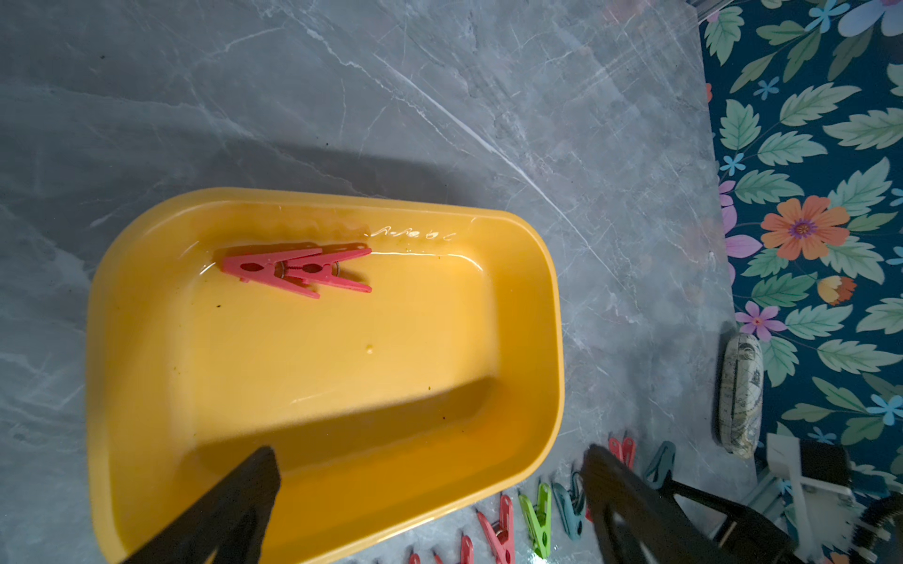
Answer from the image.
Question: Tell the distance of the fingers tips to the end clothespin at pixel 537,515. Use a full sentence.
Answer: The end clothespin at pixel 537,515 lies roughly 25.4 centimetres from the fingertips.

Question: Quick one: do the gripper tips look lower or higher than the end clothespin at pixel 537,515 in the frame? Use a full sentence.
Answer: In the frame, the gripper tips appear higher than the end clothespin at pixel 537,515.

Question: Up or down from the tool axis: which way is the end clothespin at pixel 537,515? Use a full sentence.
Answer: In gripper coordinates, pointing straight at the end clothespin at pixel 537,515 requires the gripper to move down.

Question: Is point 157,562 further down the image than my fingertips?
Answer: Yes.

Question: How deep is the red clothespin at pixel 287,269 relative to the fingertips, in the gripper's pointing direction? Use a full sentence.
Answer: To be level with the red clothespin at pixel 287,269, the gripper must still advance 11.6 centimetres.

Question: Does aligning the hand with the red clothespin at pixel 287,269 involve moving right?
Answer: No.

